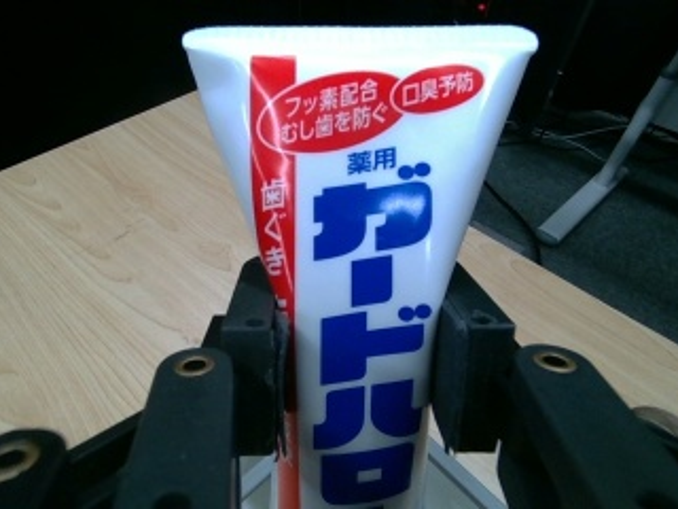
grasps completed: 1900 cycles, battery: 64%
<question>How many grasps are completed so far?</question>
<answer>1900 cycles</answer>
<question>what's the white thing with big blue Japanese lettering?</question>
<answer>A tube of toothpaste</answer>
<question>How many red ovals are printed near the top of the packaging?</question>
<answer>Two</answer>
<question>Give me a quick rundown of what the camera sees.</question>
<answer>A white tube with blue and red Japanese print is upright between two black gripper jaws. Behind it is a light wood-grain tabletop, with a dark floor, some cables and a grey metal leg off to the right.</answer>
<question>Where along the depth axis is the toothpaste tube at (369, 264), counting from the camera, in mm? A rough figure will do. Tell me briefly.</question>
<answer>About 77 mm.</answer>
